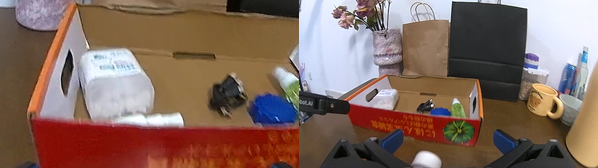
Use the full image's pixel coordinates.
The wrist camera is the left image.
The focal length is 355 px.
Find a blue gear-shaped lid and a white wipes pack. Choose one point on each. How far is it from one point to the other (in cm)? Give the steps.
Blue gear-shaped lid: at (272, 110), depth ≈ 36.4 cm
White wipes pack: at (113, 79), depth ≈ 34.5 cm
Gap in the image plane ≈ 16.9 cm
Depth gap = 36.4 - 34.5 = 1.9 cm
Total distance = √(gap in the image plane² + depth gap²) = √(16.9² + 1.9²) = 17.0 cm
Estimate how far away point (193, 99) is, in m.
0.41
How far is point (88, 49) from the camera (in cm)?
46.9
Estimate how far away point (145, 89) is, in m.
0.35
